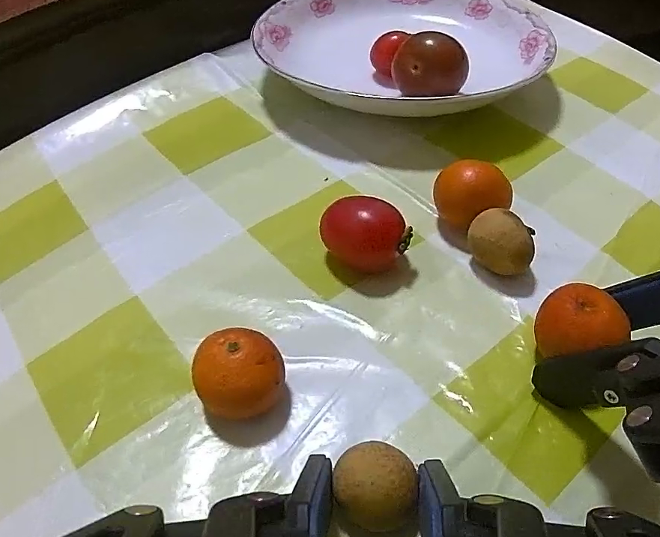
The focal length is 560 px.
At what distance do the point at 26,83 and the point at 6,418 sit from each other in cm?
22.1

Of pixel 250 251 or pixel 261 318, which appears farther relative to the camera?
pixel 250 251

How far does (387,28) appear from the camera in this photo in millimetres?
368

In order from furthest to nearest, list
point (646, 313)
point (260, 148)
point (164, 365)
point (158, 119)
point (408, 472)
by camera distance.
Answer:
point (158, 119), point (260, 148), point (164, 365), point (646, 313), point (408, 472)

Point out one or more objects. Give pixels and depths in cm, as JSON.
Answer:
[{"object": "round tan longan", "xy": [374, 493], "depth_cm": 13.3}, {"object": "red tomato", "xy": [365, 234], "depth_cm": 21.2}, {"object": "white flowered plate", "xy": [294, 45], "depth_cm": 34.0}]

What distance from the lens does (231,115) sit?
1.026 feet

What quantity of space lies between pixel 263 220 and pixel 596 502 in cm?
17.8

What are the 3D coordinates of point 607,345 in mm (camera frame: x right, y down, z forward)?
(91, 24, 166)

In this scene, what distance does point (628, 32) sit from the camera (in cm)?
64.1

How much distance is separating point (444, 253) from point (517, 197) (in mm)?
55

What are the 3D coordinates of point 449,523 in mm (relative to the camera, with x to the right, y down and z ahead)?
(24, 51, 102)

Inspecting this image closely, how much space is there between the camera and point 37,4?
0.285 meters

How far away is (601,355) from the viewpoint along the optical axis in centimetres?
14.9

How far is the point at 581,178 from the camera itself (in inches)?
10.33

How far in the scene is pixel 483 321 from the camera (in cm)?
20.4

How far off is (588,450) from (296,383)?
10.3 centimetres

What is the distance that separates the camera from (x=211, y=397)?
168 millimetres
